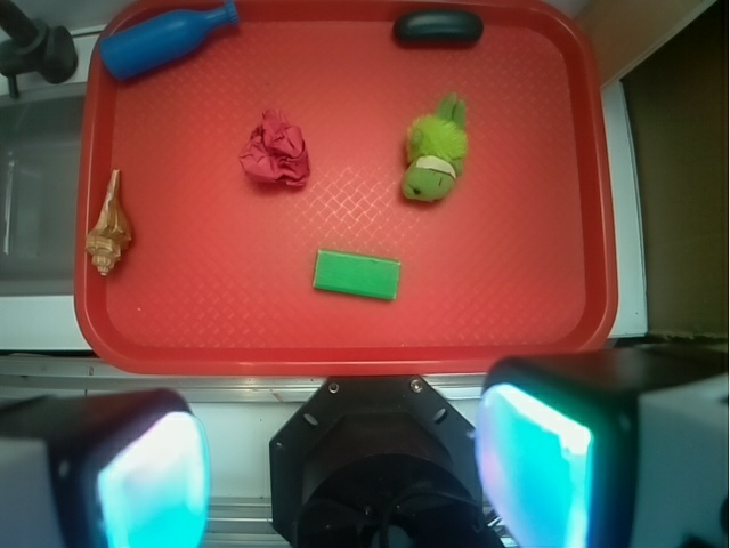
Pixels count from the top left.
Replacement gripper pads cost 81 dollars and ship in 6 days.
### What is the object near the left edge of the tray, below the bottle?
A seashell

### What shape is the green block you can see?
It is a rectangular block.

### What's the distance to the spot at pixel (601, 320) from the camera position?
~10.7in.

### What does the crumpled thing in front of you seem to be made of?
It seems to be made of paper.

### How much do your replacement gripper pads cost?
They cost 81 dollars.

